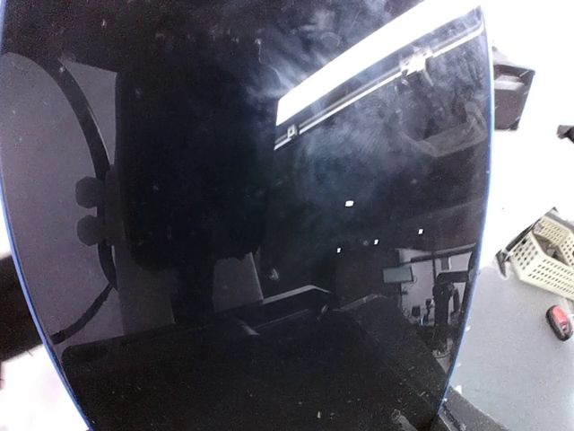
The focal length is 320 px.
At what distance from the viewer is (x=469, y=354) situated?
0.396 metres

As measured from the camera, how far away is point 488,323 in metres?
0.448

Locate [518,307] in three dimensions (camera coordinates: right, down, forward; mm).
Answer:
(454, 180, 490)

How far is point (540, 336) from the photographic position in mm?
444

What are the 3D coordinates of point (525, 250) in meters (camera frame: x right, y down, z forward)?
(0.514, 0.075, 0.551)

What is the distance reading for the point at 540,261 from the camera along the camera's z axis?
20.34 inches

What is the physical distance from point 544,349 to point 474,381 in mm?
218

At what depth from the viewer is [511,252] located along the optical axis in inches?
22.92

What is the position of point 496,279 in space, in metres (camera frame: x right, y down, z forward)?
(0.421, 0.128, 0.536)

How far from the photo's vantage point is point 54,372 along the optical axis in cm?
25.4

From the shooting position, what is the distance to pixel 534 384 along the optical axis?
361 mm

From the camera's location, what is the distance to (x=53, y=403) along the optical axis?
228 millimetres

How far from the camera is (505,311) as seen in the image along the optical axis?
0.476 metres
